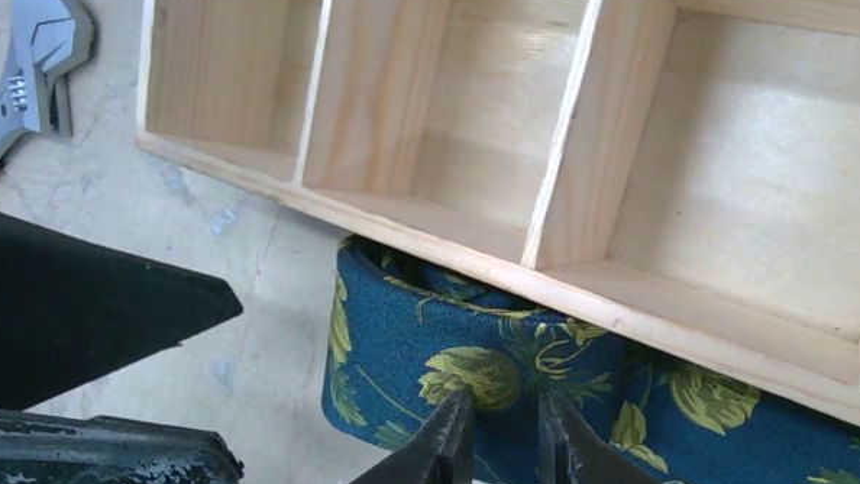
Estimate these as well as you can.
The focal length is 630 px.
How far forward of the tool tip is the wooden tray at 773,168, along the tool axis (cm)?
Looking down the gripper's axis, the fingertips are behind the wooden tray at 773,168 by 6cm.
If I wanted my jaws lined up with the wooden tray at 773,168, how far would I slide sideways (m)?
The side-to-side move that centers the gripper on the wooden tray at 773,168 is 0.07m to the right.
